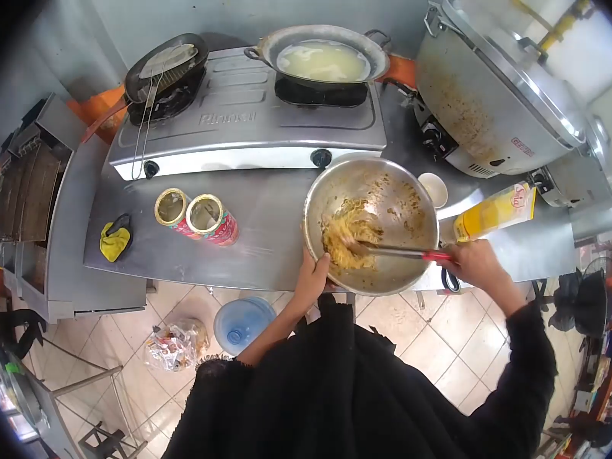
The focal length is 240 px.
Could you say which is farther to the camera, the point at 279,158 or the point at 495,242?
the point at 495,242

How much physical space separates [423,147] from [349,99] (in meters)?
0.29

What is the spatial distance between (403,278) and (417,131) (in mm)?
463

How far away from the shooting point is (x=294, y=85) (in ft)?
1.51

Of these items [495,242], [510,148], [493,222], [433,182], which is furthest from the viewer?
[495,242]

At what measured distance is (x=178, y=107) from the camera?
1.499 feet

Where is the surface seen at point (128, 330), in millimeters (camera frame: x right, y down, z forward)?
(-1184, 646, 1111)

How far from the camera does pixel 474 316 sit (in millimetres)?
1250

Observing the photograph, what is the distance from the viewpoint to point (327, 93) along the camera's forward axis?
46.3cm

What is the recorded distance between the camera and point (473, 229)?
479mm

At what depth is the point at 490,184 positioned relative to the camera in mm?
574

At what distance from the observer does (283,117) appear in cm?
46.0

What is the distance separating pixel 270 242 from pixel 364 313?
3.184 ft

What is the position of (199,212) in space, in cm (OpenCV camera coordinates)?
(-20.9, -3.4, 42.8)

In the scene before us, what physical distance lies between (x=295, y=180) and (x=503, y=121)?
472 mm

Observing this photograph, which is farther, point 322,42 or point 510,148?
point 322,42

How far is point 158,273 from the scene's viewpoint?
0.49m

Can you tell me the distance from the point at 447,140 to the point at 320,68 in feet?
1.14

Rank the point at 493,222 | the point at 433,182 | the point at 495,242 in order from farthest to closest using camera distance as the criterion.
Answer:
the point at 495,242 > the point at 433,182 > the point at 493,222

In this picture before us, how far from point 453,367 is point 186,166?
5.716 ft

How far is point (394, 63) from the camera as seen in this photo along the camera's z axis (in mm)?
643

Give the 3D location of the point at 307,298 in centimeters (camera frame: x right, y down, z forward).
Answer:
(0.2, 11.0, 36.3)
